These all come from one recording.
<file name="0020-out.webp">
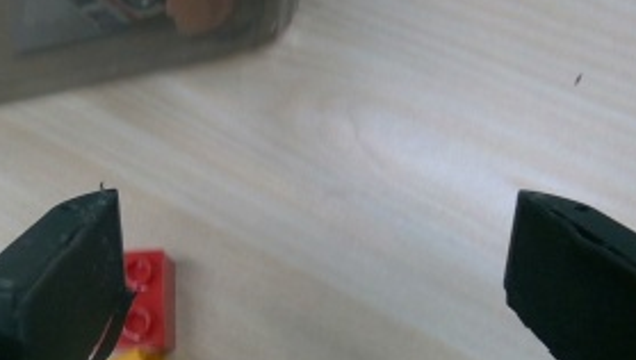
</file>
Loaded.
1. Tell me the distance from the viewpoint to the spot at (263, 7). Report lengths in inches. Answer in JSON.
{"answer_in": 8.1}
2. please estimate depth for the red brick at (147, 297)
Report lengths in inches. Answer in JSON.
{"answer_in": 6.1}
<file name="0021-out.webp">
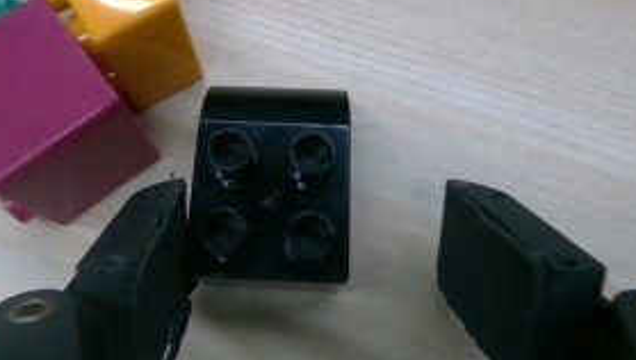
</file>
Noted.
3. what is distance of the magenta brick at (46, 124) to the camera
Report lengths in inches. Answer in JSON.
{"answer_in": 3.5}
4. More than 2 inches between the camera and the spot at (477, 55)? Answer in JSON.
{"answer": true}
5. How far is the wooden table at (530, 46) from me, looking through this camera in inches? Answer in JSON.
{"answer_in": 5.3}
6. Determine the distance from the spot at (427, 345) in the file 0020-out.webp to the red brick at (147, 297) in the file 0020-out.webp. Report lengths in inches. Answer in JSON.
{"answer_in": 3.8}
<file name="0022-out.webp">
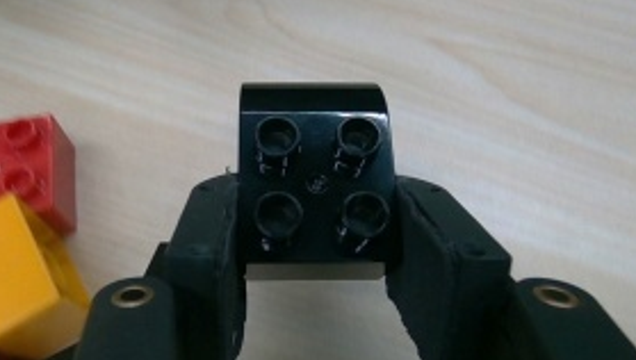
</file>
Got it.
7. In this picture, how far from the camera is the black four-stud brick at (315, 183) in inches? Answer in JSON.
{"answer_in": 3.8}
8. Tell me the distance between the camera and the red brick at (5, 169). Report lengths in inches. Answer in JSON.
{"answer_in": 5.1}
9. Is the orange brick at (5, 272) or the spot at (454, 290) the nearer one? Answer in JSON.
{"answer": "spot at (454, 290)"}
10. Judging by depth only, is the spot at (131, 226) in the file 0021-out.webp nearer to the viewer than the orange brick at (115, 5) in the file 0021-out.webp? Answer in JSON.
{"answer": true}
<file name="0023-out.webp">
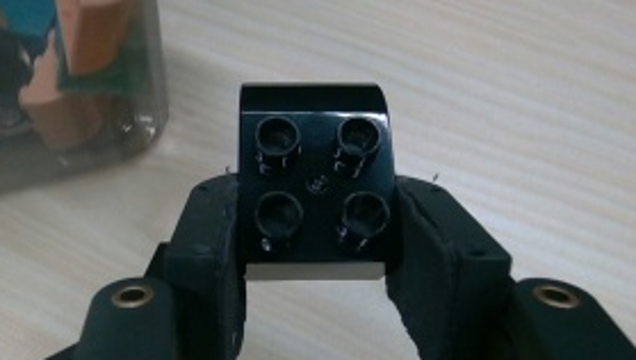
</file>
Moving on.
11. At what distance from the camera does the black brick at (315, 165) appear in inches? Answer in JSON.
{"answer_in": 3.9}
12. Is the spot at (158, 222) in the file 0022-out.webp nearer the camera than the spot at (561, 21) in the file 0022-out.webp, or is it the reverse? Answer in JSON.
{"answer": "spot at (158, 222) in the file 0022-out.webp"}
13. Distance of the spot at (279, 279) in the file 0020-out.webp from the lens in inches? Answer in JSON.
{"answer_in": 7.1}
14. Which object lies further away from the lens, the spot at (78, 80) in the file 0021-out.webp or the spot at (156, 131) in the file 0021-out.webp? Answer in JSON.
{"answer": "spot at (156, 131) in the file 0021-out.webp"}
